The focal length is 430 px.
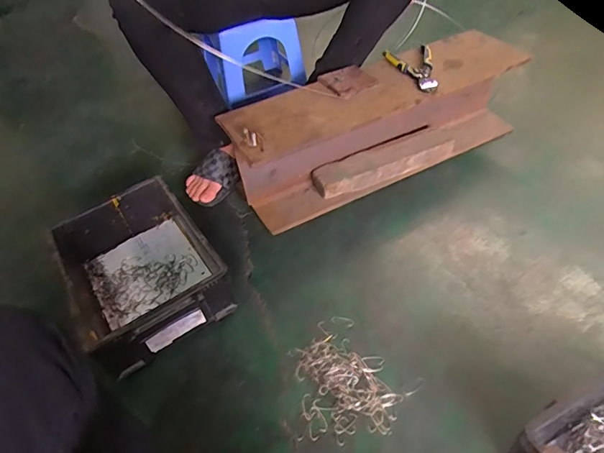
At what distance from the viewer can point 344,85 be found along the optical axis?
0.956 metres

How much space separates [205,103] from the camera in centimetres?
96.5

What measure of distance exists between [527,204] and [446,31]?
79.7cm

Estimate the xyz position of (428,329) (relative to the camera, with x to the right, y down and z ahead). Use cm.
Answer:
(22.6, 18.3, 76.5)

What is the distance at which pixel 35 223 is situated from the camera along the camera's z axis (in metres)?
1.079

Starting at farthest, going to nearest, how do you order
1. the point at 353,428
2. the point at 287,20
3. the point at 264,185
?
the point at 287,20 → the point at 264,185 → the point at 353,428

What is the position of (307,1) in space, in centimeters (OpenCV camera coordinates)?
(1.5, -61.1, 116.6)

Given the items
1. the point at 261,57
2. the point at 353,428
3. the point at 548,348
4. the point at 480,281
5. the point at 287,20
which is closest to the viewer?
the point at 353,428

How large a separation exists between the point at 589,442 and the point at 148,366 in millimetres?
675

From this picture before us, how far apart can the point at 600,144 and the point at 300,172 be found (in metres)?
0.780

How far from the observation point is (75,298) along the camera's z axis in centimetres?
73.3

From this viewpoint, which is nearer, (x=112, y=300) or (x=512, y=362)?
(x=512, y=362)

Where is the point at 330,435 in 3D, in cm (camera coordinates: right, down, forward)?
(4.3, 31.3, 64.5)

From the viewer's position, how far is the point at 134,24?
751 millimetres

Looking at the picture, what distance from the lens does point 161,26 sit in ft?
2.424

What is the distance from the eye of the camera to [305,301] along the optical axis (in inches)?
31.85

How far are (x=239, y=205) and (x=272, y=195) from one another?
8.5 cm

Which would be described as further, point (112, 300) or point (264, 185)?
point (264, 185)

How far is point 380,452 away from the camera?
62.5 centimetres

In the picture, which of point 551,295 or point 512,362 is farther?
point 551,295

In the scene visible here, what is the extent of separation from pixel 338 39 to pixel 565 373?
2.842ft

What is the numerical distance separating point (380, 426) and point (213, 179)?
2.163 ft

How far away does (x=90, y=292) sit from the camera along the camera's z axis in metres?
0.846
